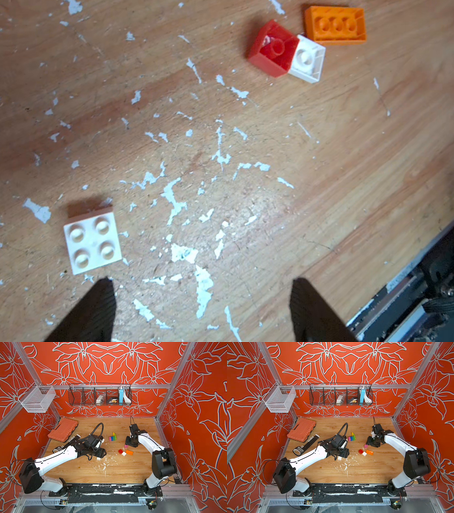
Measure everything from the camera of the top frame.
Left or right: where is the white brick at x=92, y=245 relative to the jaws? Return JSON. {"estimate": "left"}
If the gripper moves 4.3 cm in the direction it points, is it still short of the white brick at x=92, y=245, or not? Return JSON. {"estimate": true}
